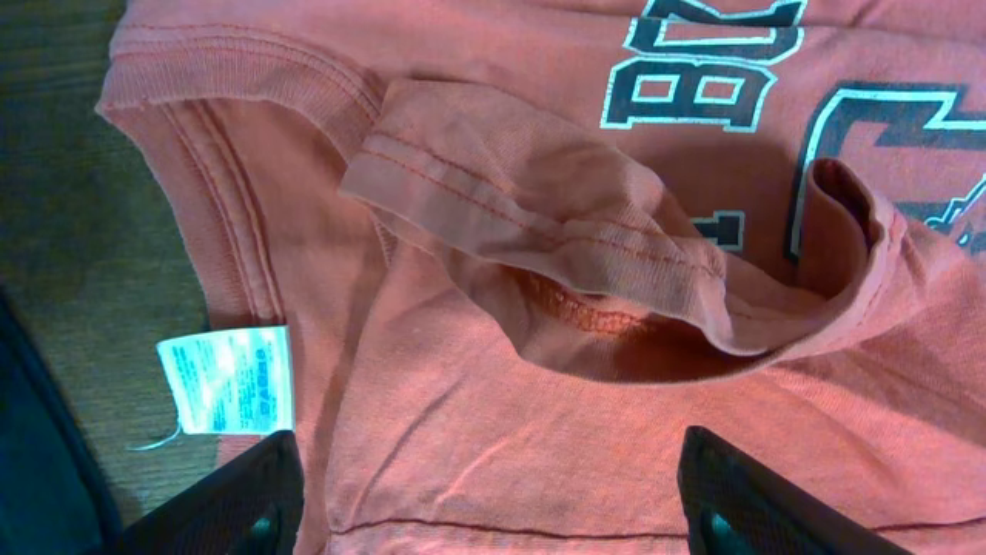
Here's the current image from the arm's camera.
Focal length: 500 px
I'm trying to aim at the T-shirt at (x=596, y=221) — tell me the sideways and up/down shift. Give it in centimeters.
right by 2.3 centimeters; up by 3.5 centimeters

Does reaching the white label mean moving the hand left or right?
left

